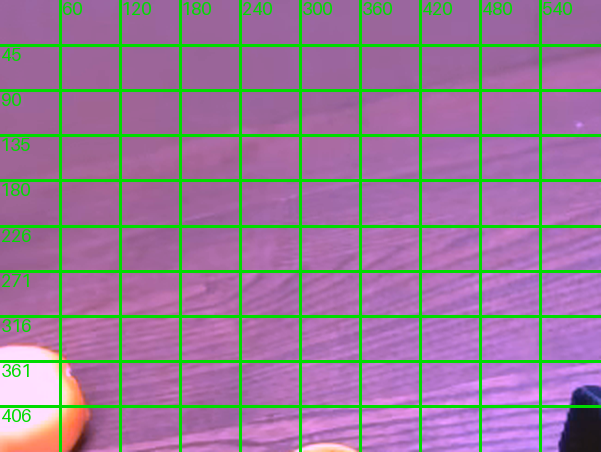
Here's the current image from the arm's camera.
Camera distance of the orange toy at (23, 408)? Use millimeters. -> Approximately 278mm
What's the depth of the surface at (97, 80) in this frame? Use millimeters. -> Approximately 573mm
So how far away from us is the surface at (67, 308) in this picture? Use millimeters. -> Approximately 416mm
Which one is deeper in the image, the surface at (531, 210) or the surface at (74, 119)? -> The surface at (74, 119)
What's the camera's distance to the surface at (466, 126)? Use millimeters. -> Approximately 512mm
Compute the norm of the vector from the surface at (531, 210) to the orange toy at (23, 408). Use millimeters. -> Approximately 321mm
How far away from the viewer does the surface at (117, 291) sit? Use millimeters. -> Approximately 418mm
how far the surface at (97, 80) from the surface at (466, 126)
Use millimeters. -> Approximately 350mm
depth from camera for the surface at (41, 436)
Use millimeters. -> Approximately 282mm
